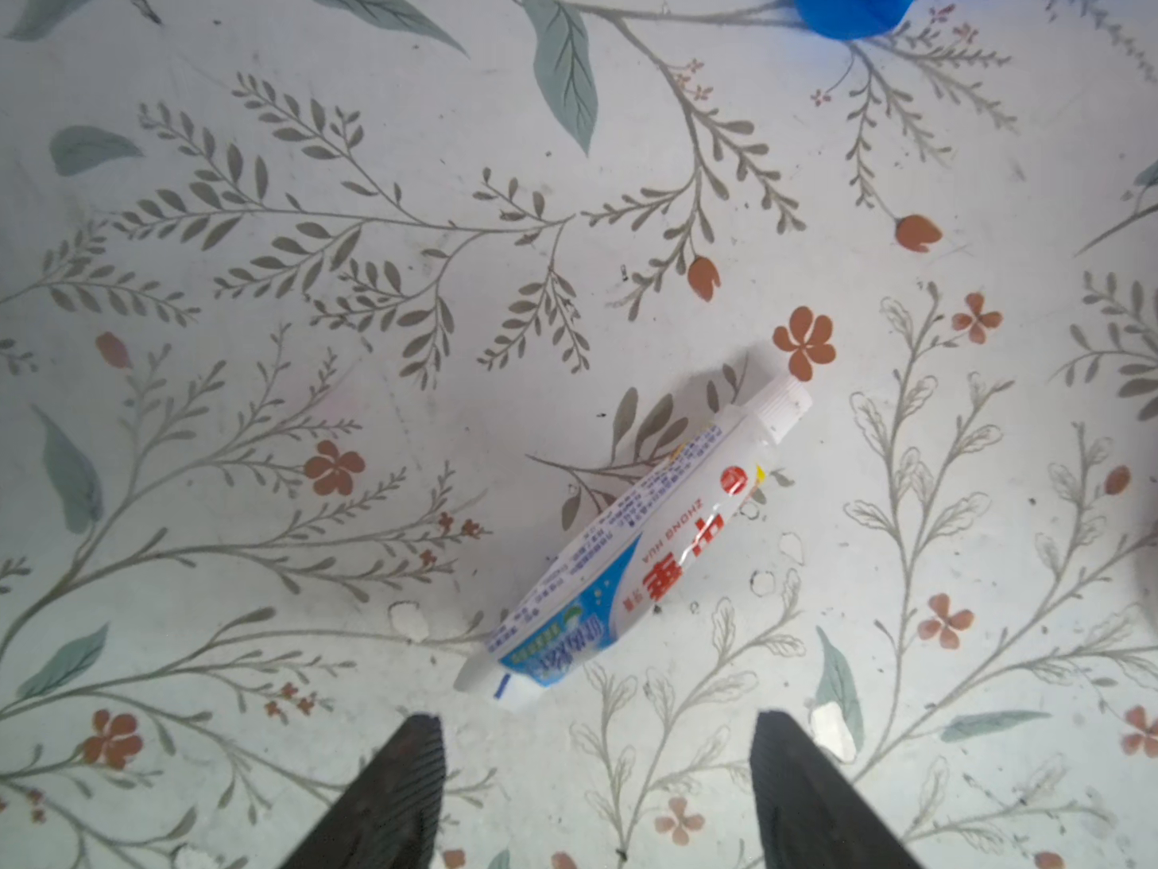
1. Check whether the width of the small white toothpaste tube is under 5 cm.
Yes.
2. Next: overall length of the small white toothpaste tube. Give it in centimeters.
10.5 cm.
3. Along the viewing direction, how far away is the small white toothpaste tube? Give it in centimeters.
12.4 cm.
